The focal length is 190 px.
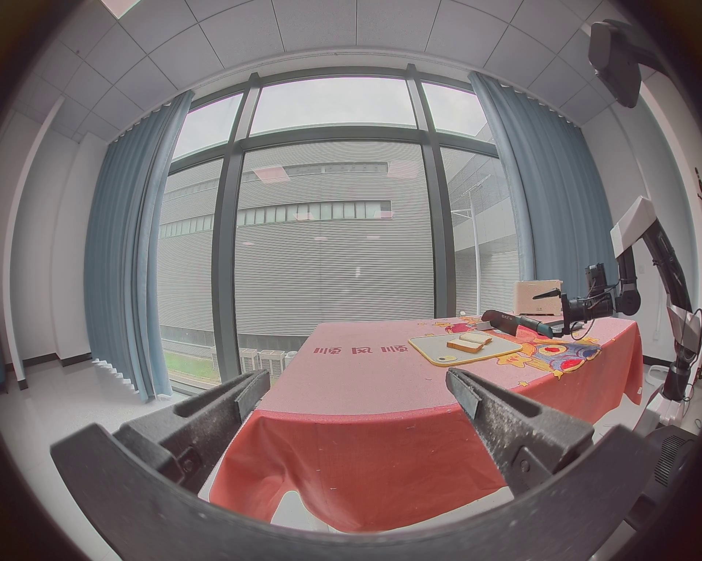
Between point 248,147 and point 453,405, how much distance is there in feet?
5.641

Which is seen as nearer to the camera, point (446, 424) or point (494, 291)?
point (446, 424)

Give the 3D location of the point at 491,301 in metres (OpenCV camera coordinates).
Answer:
(0.994, 0.157, 1.164)

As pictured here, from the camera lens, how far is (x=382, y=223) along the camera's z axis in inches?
46.78

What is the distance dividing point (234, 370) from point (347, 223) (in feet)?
4.111

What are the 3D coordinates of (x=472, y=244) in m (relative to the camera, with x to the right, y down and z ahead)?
(0.828, -0.240, 1.164)

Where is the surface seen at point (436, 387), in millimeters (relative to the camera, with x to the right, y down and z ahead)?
(136, 173, 265)

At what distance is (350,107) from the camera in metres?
1.177

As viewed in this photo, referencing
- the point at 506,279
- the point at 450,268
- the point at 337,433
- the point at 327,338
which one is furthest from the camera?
the point at 506,279

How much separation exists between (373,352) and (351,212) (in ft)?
3.146

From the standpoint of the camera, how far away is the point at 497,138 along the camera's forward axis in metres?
1.002

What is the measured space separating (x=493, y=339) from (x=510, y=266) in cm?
108.8

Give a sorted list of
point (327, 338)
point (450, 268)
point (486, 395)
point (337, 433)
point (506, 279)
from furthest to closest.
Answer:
point (506, 279) → point (450, 268) → point (327, 338) → point (337, 433) → point (486, 395)

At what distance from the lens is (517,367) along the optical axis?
0.276 meters

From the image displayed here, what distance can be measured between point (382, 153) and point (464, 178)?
620 millimetres

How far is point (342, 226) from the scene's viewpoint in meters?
1.186

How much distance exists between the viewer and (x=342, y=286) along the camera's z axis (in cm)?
118.7

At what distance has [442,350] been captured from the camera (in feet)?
1.349

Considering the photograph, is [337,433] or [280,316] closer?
[337,433]

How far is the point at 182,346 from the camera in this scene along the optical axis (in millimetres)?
1142

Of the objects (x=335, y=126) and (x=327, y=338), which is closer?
(x=327, y=338)

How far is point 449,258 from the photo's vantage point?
3.468ft

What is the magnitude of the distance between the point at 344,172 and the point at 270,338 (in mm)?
1206
